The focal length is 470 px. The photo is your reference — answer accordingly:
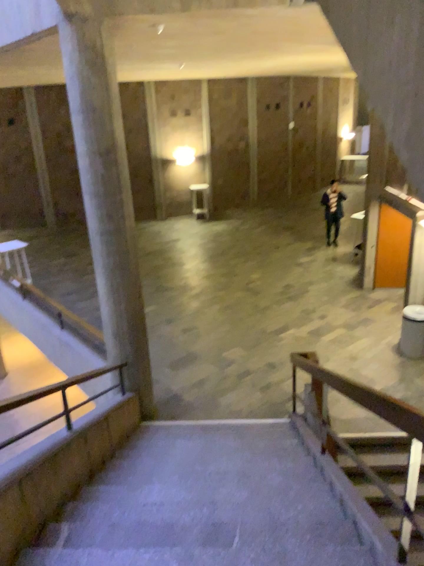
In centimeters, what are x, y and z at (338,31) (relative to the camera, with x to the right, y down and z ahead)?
(105, -204, 389)

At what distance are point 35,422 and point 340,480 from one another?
2.15 meters

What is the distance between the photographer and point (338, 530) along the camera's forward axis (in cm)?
267

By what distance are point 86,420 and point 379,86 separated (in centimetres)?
323

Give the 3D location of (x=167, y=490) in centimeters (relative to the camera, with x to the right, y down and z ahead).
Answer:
(-31, 153, 337)

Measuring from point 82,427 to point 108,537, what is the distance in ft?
3.68

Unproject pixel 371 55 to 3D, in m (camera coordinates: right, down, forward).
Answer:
(1.01, -1.39, 2.95)

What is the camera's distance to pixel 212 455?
4.12m

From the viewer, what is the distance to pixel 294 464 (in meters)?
3.92

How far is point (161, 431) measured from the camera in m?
4.97

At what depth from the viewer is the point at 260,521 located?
2.85m

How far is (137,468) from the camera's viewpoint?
152 inches

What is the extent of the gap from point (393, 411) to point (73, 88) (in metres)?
4.21

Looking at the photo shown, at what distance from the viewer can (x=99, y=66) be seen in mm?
4824

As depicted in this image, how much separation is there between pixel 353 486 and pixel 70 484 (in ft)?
6.48

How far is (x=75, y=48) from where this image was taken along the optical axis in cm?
462

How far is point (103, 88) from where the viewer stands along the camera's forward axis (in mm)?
4922
